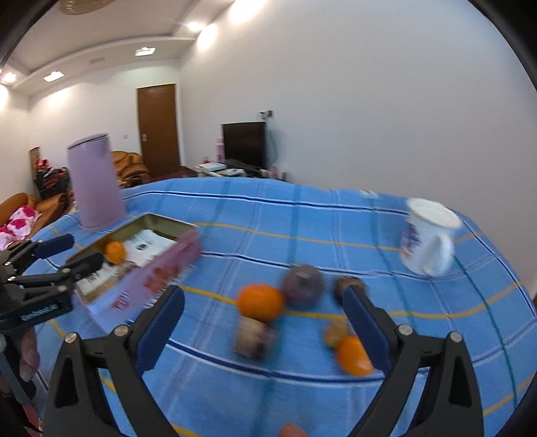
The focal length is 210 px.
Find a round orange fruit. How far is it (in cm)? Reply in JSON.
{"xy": [261, 302], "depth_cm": 18.9}
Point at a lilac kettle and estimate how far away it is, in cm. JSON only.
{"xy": [97, 196], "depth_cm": 36.3}
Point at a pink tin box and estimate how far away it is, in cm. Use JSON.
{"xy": [114, 296], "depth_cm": 17.4}
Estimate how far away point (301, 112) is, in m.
1.43
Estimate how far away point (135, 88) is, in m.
2.86
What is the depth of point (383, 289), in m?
0.23
